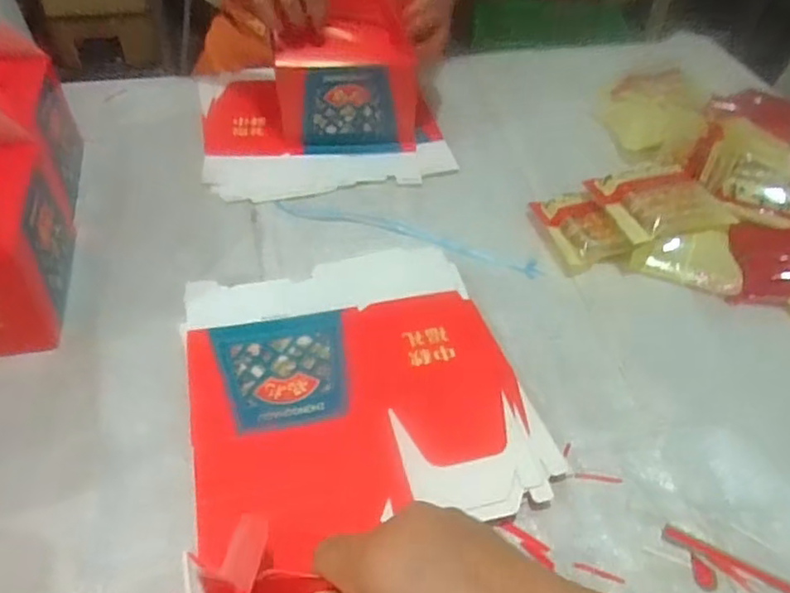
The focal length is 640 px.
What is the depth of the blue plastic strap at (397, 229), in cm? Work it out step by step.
Edges: (278, 202), (540, 269)
Real size ≈ 30.3 cm
Size in the image = √((540 − 278)² + (269 − 202)²) = 270 px
Depth = focal length × real size ÷ size in the image = 640 × 30.3 ÷ 270 = 71.8 cm
